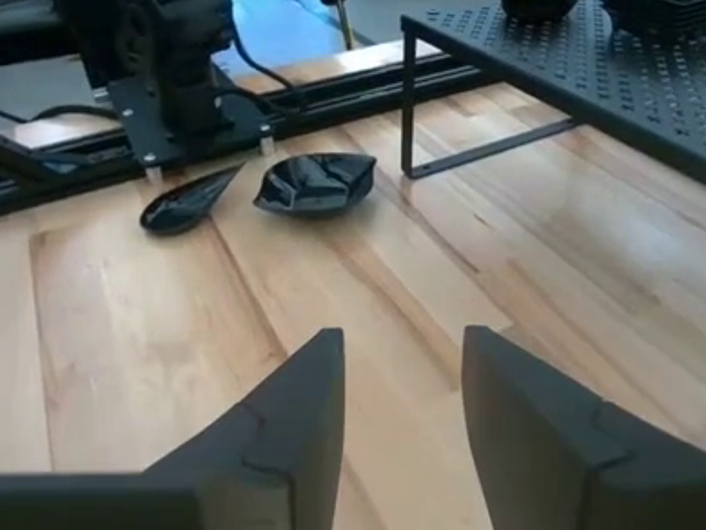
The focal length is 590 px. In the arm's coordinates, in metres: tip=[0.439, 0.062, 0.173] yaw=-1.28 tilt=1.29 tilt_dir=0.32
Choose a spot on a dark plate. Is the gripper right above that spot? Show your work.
Dark plate: at (314, 186)
Where the gripper would land: below the image
Offset right in the image ~ -0.051 m
Offset up in the image ~ 0.323 m
Image right, in the arm's axes = (cos(yaw), sin(yaw)) = (cos(-1.28), sin(-1.28)) = (0.287, -0.958)
Image up, in the arm's axes = (-sin(yaw), cos(yaw)) = (0.958, 0.287)
Move = offset right * image right + offset up * image up = -0.051 * (0.287, -0.958) + 0.323 * (0.958, 0.287) = (0.295, 0.142) m
Target = tip + move = (0.439, 0.062) + (0.295, 0.142) = (0.734, 0.204) m
Length of the move = sqrt(0.295**2 + 0.142**2) = 0.327 m
Lined up (within 0.02 m)? 0.327 >= 0.02, so no
